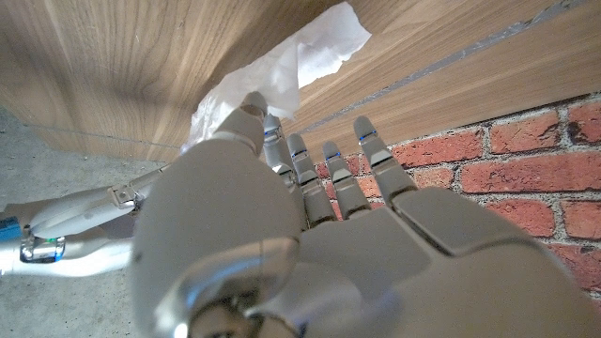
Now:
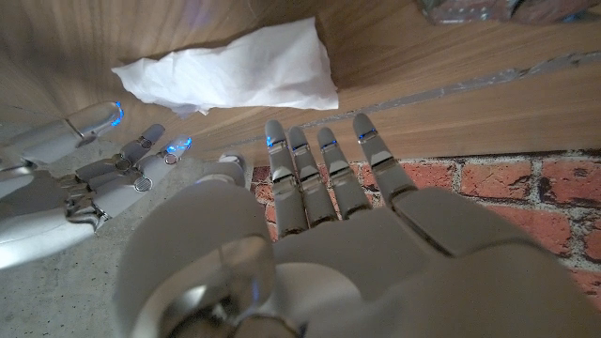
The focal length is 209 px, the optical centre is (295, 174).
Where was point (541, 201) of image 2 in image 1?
[573, 144]
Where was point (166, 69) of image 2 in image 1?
[252, 72]
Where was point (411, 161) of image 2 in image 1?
[439, 134]
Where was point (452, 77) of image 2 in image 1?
[470, 38]
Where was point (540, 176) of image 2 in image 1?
[568, 121]
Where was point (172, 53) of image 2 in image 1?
[257, 59]
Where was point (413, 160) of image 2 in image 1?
[441, 132]
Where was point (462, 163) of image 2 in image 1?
[489, 126]
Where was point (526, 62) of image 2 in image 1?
[528, 14]
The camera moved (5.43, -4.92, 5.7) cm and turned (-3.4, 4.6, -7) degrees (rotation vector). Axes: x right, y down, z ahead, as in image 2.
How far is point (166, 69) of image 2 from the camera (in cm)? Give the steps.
Same point in image 1: (252, 72)
Lens distortion: small, but non-square pixels can throw off triangulation
Depth by eye ≈ 17.8 cm
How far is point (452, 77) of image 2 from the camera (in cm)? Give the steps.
Same point in image 1: (470, 38)
Lens distortion: small, but non-square pixels can throw off triangulation
Depth by eye ≈ 16.9 cm
